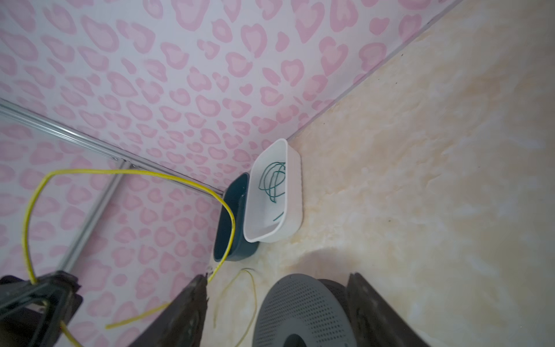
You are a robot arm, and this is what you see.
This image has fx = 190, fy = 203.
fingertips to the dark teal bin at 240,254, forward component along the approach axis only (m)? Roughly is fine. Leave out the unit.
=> 0.30
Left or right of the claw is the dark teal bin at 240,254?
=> left
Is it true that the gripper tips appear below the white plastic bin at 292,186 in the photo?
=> yes
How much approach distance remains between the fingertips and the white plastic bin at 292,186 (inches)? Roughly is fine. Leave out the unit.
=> 13
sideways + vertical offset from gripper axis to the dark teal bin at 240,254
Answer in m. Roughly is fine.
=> 0.09 to the left, 0.31 down
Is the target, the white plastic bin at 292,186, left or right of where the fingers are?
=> right
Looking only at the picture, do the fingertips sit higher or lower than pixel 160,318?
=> higher
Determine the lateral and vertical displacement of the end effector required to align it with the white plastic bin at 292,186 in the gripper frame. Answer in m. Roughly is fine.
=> 0.04 to the right, 0.13 down
